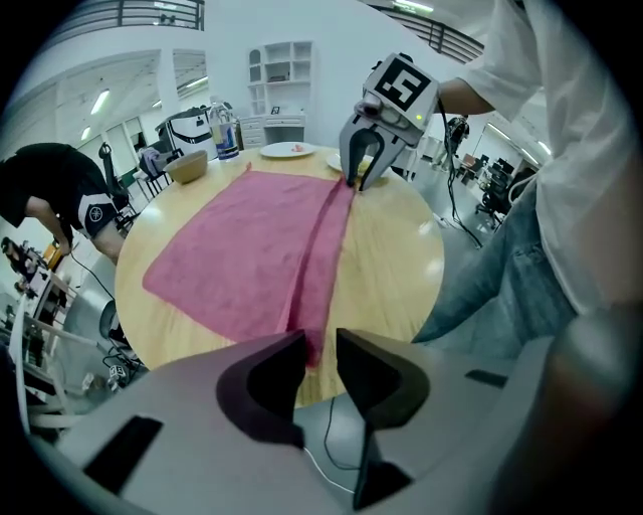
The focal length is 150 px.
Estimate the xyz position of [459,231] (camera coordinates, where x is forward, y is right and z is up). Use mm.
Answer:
(1528, 1804, 319)

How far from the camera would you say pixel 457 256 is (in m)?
1.258

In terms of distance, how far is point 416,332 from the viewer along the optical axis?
0.378 feet

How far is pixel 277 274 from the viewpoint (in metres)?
0.145

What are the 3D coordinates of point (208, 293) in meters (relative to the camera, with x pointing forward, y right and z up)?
(0.127, -0.109, -0.036)

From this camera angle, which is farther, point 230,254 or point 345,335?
point 230,254

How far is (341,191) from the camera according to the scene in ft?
0.802

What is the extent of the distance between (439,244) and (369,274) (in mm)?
131

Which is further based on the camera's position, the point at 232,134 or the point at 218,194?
the point at 232,134

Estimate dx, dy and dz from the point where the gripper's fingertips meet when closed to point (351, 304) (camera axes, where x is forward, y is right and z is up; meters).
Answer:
(0.020, 0.020, 0.011)

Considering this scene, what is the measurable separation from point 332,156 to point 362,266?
33.1 centimetres

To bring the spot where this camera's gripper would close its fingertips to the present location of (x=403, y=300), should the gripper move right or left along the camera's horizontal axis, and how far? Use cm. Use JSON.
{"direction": "right", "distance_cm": 7.4}

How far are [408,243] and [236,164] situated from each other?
1.353ft

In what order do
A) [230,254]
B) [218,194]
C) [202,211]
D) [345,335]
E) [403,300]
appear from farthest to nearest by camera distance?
[218,194] → [202,211] → [230,254] → [403,300] → [345,335]

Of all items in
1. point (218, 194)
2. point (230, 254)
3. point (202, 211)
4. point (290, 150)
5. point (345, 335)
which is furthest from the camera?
point (290, 150)

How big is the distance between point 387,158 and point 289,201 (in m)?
0.160

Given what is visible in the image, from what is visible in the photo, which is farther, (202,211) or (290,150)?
(290,150)

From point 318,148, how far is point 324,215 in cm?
34.2

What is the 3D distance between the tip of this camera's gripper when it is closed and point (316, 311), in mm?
19

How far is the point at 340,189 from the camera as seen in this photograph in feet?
0.813

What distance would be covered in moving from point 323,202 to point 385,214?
0.096 meters

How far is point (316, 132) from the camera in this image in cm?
212.8

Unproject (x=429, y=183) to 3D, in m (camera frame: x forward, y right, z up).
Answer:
(2.286, 2.037, 1.356)

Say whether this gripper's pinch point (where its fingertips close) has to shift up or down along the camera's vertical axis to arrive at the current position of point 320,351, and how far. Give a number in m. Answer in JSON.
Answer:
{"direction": "down", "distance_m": 0.020}

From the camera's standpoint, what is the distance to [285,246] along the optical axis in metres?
0.166

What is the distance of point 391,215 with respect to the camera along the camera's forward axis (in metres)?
0.213

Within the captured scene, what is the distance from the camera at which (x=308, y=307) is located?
0.127m
